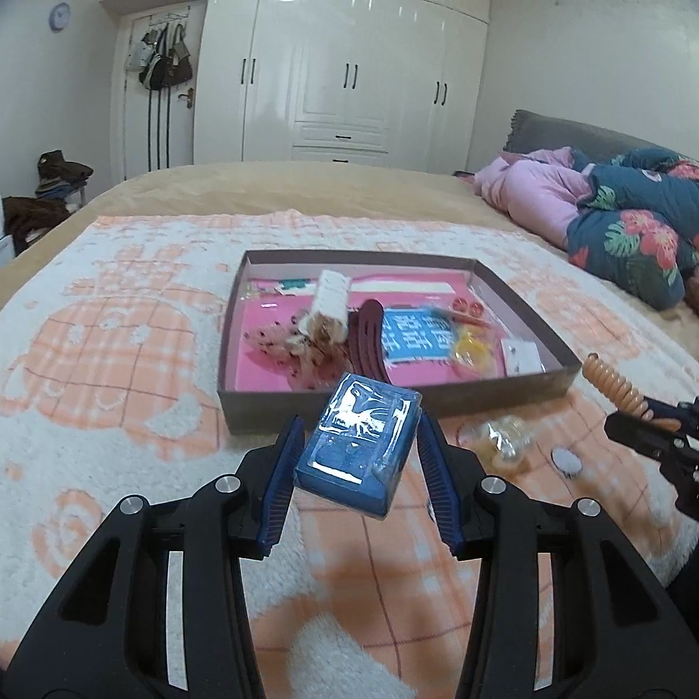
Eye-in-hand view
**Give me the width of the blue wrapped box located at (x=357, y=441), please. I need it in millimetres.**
Around 30 mm.

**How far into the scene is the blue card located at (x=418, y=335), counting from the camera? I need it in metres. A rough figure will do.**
Around 0.32 m.

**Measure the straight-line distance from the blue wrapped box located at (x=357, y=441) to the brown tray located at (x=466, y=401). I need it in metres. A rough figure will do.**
Around 0.16 m.

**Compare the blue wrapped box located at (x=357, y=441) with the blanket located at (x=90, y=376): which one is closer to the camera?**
The blue wrapped box.

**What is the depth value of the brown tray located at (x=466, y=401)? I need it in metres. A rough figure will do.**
Around 0.23 m.

